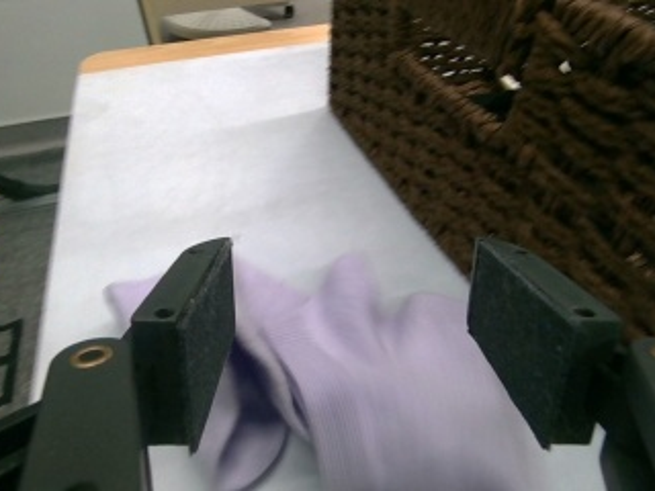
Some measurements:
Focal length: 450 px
front-most of the basket wall at column 592, row 134, the sock at column 406, row 399	The basket wall
viewer distance to the spot at column 82, row 142	29 centimeters
shallower of the spot at column 115, row 185 and the spot at column 363, row 273	The spot at column 363, row 273
estimated 3D distance, the sock at column 406, row 399 to the spot at column 314, row 187	14 centimeters
the spot at column 588, row 119 or the spot at column 314, row 187 farther away	The spot at column 314, row 187
